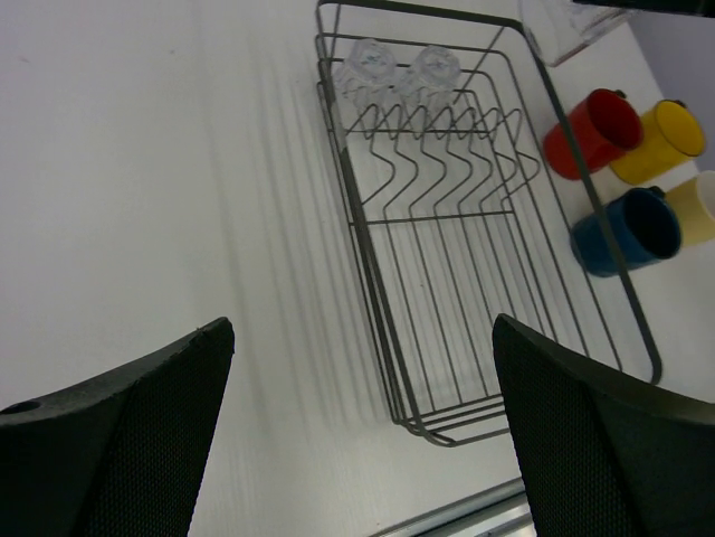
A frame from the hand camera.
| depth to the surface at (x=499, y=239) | 51.5 cm |
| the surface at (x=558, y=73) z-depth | 66.0 cm |
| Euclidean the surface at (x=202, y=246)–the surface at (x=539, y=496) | 35.4 cm |
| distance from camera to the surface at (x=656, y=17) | 80.3 cm |
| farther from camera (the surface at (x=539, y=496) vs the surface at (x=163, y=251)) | The surface at (x=163, y=251) |
